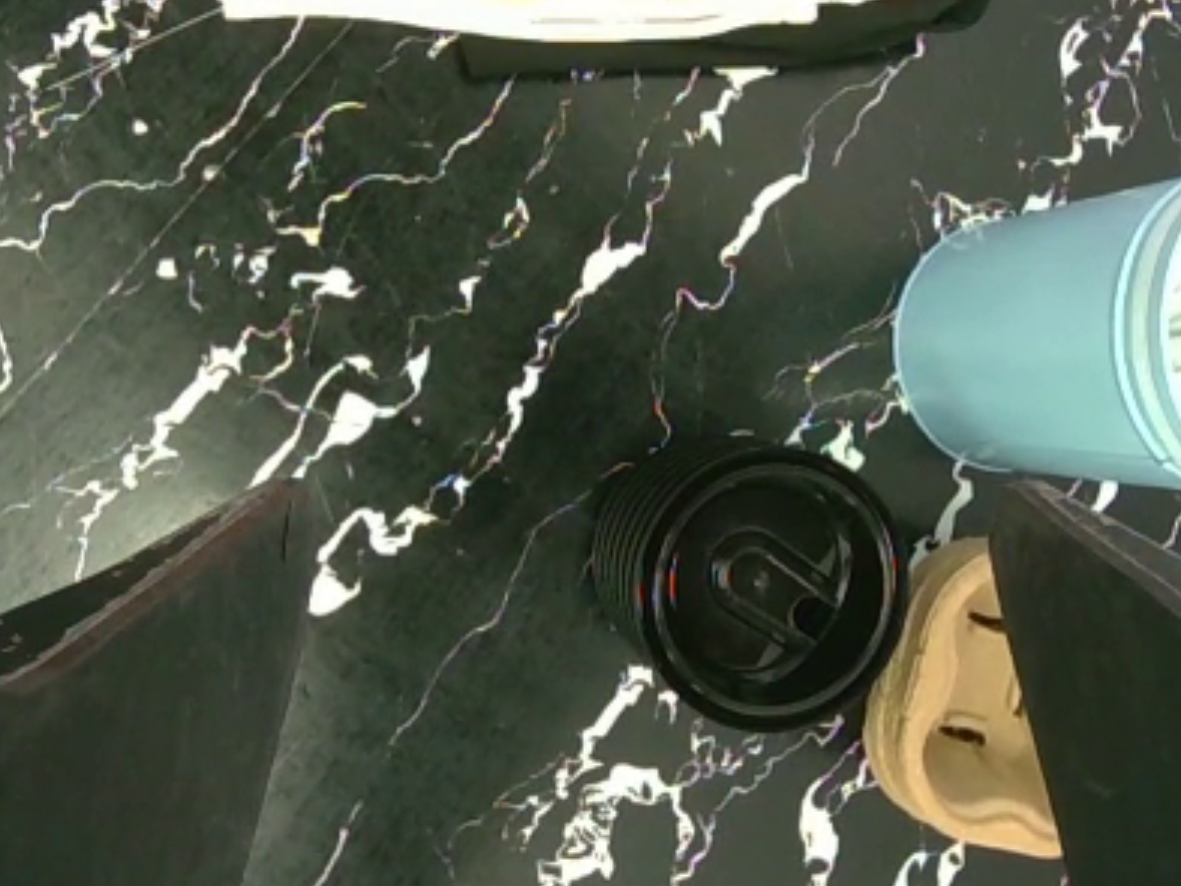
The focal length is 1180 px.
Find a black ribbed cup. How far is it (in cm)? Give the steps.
Location: (749, 566)
Edges: (652, 661), (860, 483)
Size in pixels = sqrt((860 - 652)**2 + (661 - 483)**2) = 274 px
Actual size ~ 8.6 cm
Depth = focal length * actual size / size in pixels = 1180 * 8.6 / 274 = 37.0 cm
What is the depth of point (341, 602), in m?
0.415
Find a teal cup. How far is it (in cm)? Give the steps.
Location: (1029, 328)
Edges: (1107, 197), (1177, 489)
Size in pixels = sqrt((1177 - 1107)**2 + (489 - 197)**2) = 300 px
Actual size ~ 9.8 cm
Depth = focal length * actual size / size in pixels = 1180 * 9.8 / 300 = 38.5 cm
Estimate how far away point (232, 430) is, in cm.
40.5
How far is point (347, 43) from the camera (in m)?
0.420
